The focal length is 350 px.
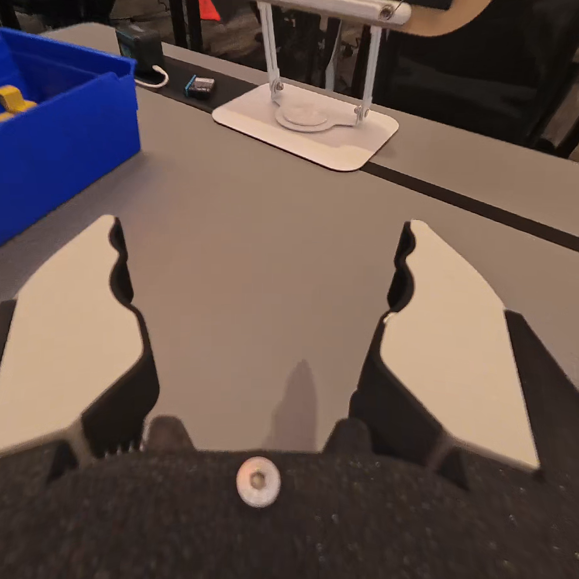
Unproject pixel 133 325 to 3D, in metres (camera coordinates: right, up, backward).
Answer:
(-0.035, -0.007, -0.077)

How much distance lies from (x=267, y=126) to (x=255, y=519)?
0.464 metres

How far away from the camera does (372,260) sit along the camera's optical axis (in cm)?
32.1

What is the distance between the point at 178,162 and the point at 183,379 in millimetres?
260

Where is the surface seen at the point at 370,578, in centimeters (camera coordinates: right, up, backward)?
(0.9, -3.3, -4.7)

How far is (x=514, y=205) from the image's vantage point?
15.18 inches

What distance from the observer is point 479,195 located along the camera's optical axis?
39.2 centimetres

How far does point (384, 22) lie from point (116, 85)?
0.266 meters

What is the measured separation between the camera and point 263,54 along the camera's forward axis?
2533 mm

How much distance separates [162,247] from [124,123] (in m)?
0.158

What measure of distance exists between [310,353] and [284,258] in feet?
0.298

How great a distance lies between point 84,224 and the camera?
12.38 inches

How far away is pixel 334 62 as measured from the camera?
4.829ft

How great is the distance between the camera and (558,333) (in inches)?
11.58

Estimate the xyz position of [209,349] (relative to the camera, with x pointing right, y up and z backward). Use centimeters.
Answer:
(-5.9, -4.0, -25.5)

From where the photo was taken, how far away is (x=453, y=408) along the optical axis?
70mm

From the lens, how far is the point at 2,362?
0.067 metres

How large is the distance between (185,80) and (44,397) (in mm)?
598
